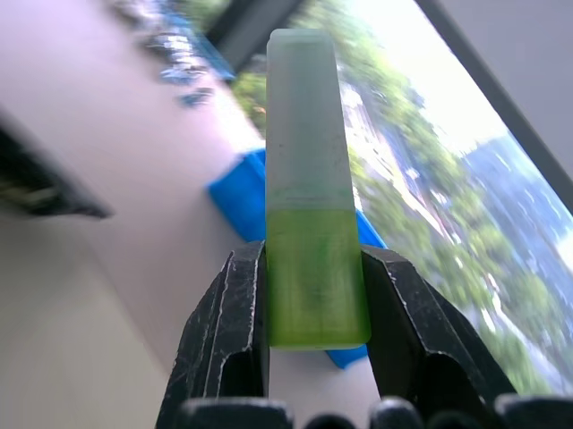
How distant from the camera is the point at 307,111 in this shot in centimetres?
10.8

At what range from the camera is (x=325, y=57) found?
11.6cm

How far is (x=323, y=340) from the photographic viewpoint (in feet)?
0.26

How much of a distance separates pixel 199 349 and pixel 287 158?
0.06m

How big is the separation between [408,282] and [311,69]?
76mm

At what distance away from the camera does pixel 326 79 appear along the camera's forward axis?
113 millimetres

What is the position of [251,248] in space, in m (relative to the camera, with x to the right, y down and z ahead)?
(-0.008, 0.009, 0.091)

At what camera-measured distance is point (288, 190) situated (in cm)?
9.9

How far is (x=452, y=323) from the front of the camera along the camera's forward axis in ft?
0.20

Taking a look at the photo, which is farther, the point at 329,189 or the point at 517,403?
the point at 329,189

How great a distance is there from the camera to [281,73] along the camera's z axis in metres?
0.11

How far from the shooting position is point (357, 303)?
0.08m

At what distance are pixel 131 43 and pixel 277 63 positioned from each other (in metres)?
0.50

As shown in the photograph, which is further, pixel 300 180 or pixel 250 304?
pixel 300 180

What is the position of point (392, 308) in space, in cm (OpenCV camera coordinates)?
(2.2, 1.8, 6.9)

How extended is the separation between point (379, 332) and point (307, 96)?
0.238 ft

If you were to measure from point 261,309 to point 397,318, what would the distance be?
2.6cm

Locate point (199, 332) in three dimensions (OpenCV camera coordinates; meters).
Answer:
(-0.014, 0.021, 0.061)

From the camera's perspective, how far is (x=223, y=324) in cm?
6.2

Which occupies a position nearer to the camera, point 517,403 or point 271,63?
point 517,403
